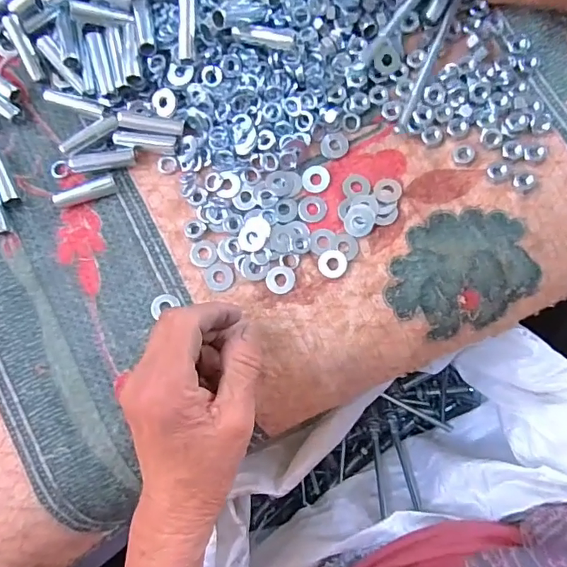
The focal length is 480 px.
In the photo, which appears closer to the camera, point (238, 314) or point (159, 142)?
point (238, 314)

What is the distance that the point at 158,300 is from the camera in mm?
315

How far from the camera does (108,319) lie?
317 millimetres

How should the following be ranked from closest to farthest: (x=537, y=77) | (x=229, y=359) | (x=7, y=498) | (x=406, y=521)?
(x=229, y=359) → (x=7, y=498) → (x=537, y=77) → (x=406, y=521)

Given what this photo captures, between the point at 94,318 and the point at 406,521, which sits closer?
the point at 94,318

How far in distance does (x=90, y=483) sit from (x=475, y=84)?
35.6cm

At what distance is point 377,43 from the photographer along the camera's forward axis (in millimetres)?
324

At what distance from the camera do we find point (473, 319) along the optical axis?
317 mm

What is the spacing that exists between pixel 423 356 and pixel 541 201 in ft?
0.413

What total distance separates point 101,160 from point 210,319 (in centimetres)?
14.5

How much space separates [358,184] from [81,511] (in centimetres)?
27.7

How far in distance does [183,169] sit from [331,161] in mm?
102

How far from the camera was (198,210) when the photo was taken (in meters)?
0.324

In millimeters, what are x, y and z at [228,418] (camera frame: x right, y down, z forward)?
(-29, 71, 254)

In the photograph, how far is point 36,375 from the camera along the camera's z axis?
30.8 cm

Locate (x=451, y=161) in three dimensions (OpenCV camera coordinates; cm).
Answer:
(11.3, -8.2, 32.3)

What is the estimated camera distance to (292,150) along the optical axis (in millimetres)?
325

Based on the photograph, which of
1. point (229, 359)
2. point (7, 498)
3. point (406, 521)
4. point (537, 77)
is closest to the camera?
point (229, 359)

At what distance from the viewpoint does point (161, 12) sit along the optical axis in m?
0.320

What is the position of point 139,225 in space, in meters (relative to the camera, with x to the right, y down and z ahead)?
(-0.098, -0.040, 0.327)

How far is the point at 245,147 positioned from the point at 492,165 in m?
0.165

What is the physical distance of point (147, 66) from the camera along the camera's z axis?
1.055ft

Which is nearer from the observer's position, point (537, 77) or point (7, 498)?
point (7, 498)
